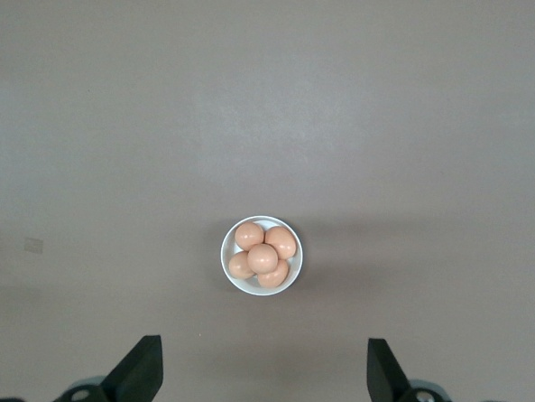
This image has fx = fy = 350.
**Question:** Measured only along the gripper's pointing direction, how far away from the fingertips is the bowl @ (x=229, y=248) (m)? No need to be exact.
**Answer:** 0.36 metres from the fingertips.

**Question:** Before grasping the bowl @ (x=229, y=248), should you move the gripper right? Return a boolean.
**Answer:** false

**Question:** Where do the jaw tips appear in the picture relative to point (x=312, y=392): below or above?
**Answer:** In the picture, the jaw tips are above point (x=312, y=392).

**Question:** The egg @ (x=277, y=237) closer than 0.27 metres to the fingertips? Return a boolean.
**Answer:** false

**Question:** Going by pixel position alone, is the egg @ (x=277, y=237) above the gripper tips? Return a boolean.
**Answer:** True.

